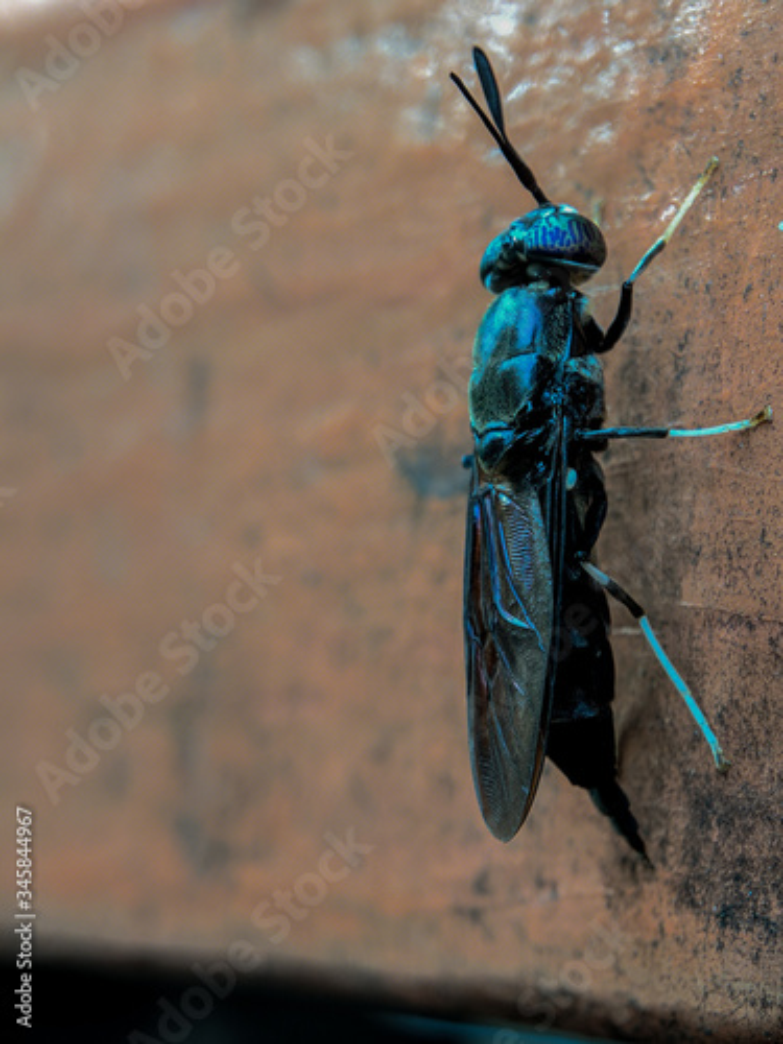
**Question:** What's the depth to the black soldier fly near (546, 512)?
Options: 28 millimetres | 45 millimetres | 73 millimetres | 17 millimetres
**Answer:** 45 millimetres

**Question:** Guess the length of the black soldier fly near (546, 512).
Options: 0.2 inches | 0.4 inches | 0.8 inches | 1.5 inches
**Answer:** 0.8 inches

